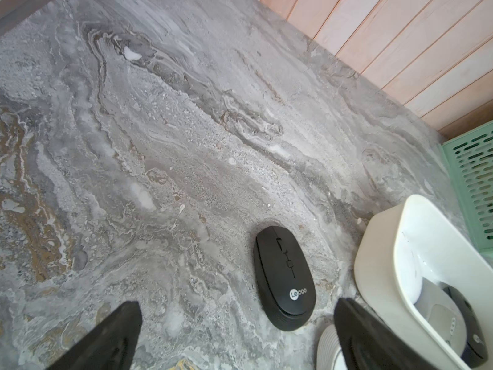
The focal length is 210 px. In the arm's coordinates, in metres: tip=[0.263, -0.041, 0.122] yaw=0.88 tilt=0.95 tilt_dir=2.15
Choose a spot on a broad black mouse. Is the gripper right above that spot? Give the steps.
Broad black mouse: at (474, 356)
Spot straight below the gripper: (192, 297)
Offset right in the image ≈ 0.349 m
Offset up in the image ≈ -0.066 m
Image right, in the arm's axes = (cos(yaw), sin(yaw)) = (cos(0.88), sin(0.88)) = (0.637, 0.771)
Image up, in the arm's axes = (-sin(yaw), cos(yaw)) = (-0.771, 0.637)
Move = offset right × image right + offset up × image up = 0.349 × (0.637, 0.771) + (-0.066) × (-0.771, 0.637) = (0.273, 0.227) m
New position = tip + move = (0.263, -0.041) + (0.273, 0.227) = (0.536, 0.186) m
Length of the move = √(0.273² + 0.227²) = 0.355 m
Lined up (within 0.02 m)? 0.355 ≥ 0.02, so no
